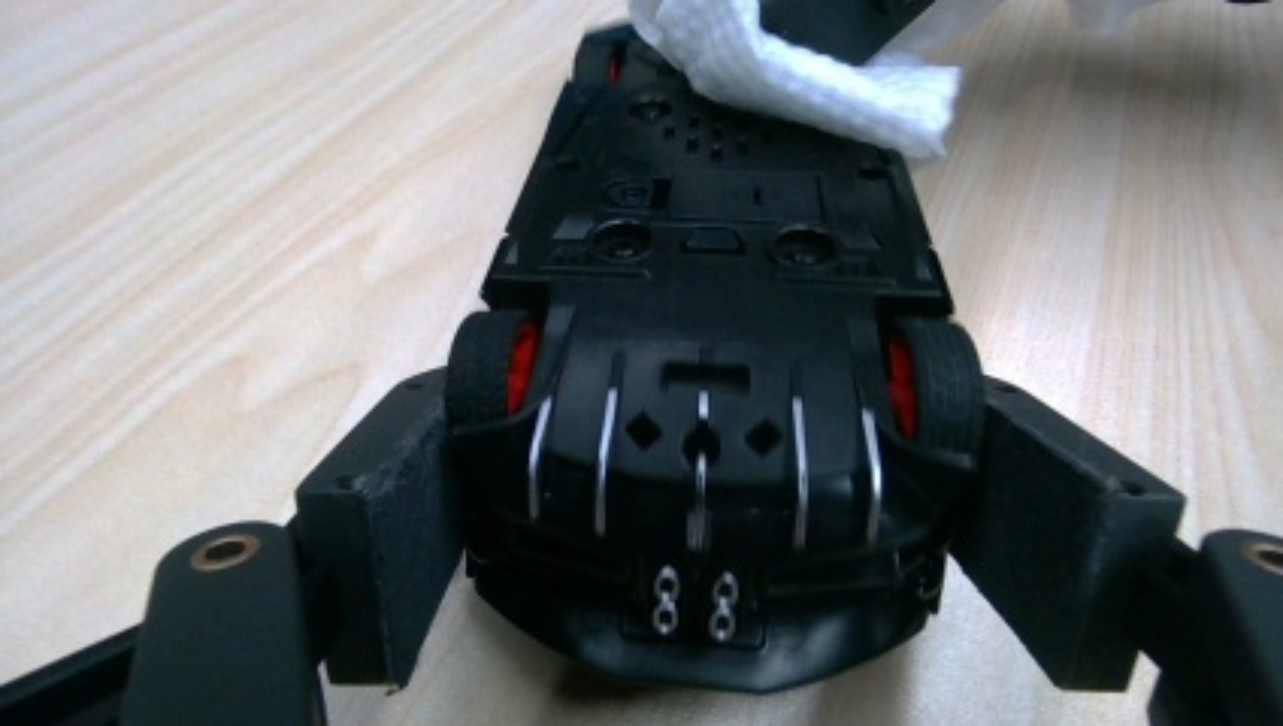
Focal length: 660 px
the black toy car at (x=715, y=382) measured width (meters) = 0.06
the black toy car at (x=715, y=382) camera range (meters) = 0.07
